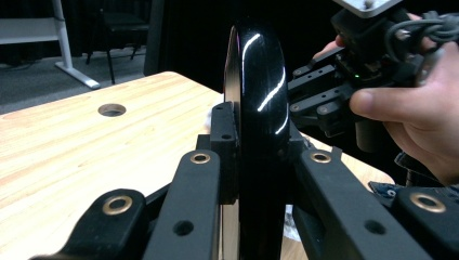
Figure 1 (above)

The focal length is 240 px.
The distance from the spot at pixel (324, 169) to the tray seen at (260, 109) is 2.6 cm.
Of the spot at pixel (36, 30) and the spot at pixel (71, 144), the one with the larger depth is the spot at pixel (36, 30).
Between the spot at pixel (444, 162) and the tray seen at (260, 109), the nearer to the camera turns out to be the tray seen at (260, 109).
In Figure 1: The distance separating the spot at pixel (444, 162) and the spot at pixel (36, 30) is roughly 220.5 cm.
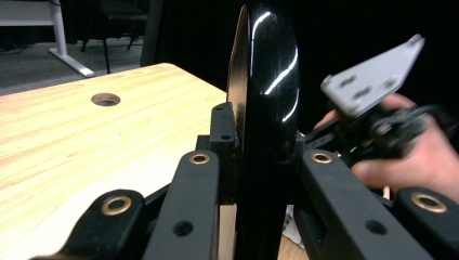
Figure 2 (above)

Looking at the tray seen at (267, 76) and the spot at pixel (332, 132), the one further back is the spot at pixel (332, 132).
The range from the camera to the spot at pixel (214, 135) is 8.6 cm.
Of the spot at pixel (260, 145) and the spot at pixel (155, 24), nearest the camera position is the spot at pixel (260, 145).
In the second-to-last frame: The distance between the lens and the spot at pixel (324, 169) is 7.0 cm.
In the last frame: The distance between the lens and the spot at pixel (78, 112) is 38.9 cm.
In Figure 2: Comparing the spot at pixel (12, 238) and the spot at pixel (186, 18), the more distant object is the spot at pixel (186, 18).
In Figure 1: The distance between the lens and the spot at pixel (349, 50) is 19.7 cm.
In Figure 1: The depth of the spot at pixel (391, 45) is 14.0 cm.
